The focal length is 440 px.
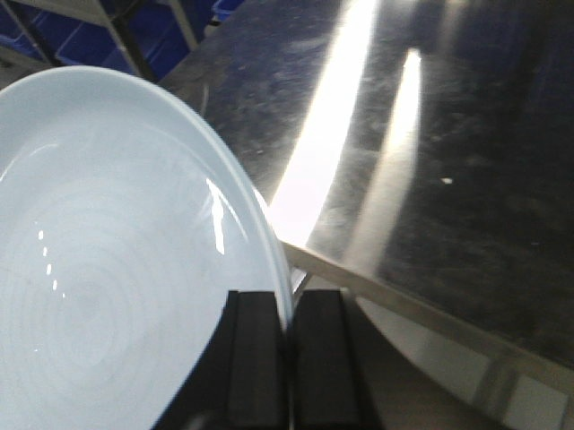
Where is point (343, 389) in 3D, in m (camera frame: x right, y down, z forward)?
(0.009, 0.034, 0.080)

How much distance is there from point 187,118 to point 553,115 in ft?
1.244

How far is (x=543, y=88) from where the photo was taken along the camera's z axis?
422 mm

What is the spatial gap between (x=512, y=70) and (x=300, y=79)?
0.212 metres

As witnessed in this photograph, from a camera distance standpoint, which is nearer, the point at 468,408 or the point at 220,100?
the point at 468,408

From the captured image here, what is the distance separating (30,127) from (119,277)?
0.067 meters

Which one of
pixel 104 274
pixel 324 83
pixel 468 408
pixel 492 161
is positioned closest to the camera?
pixel 468 408

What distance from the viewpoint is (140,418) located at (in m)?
0.147

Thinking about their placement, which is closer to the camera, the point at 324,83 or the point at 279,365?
the point at 279,365

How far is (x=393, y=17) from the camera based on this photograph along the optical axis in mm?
521

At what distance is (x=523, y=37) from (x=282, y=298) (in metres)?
0.470

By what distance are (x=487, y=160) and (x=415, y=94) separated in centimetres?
10.4

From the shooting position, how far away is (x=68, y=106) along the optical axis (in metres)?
0.162

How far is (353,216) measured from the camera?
0.368 m

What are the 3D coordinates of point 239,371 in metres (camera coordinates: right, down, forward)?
(-0.010, 0.033, 0.083)

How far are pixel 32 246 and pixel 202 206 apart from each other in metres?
0.077

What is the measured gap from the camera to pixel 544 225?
340mm

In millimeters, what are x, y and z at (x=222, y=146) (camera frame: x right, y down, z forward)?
(-20, -15, 130)

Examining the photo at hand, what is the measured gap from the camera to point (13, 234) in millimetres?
174

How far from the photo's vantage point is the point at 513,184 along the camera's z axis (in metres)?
0.365

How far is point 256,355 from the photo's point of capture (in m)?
0.088

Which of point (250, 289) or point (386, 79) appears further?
point (386, 79)

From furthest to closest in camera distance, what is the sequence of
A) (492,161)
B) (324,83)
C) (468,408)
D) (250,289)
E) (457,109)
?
(324,83), (457,109), (492,161), (250,289), (468,408)
